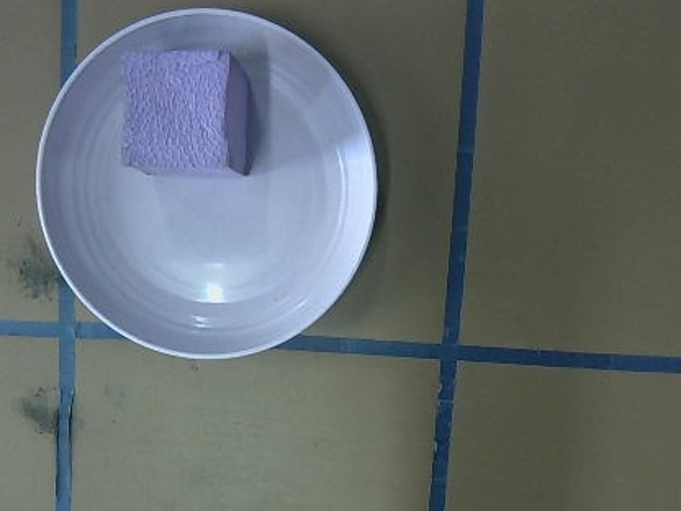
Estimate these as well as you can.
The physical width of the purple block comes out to sixty-seven millimetres.
